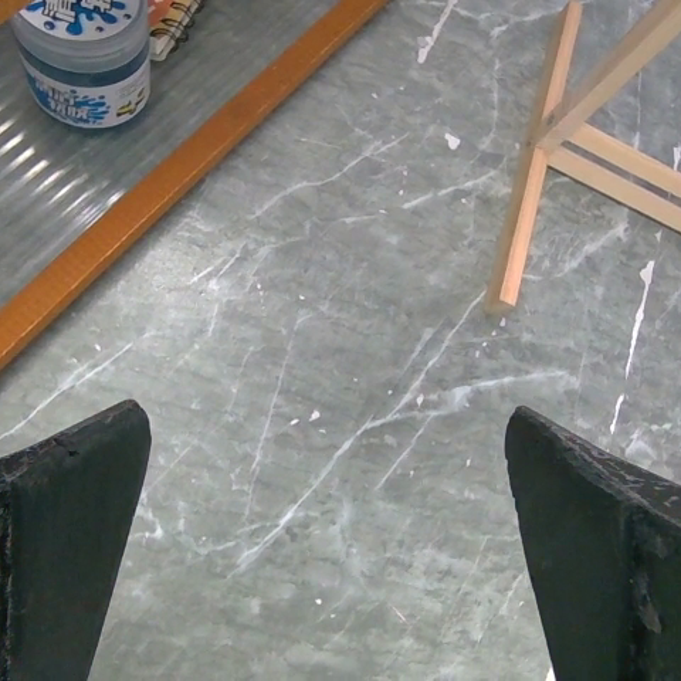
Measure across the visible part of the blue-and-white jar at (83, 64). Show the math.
Actual size: about 6.0 cm
Endpoints: (23, 64), (148, 64)
Apparent size = 148 - 23 = 125 px
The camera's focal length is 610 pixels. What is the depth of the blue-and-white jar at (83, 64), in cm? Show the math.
Depth = focal length * actual size / apparent size = 610 * 6.0 / 125 = 29.3 cm
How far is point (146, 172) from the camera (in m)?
0.360
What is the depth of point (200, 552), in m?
0.321
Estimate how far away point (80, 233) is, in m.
0.340
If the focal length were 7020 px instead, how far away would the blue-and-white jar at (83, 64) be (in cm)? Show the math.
Depth = focal length * actual size / apparent size = 7020 * 6.0 / 125 = 337.0 cm
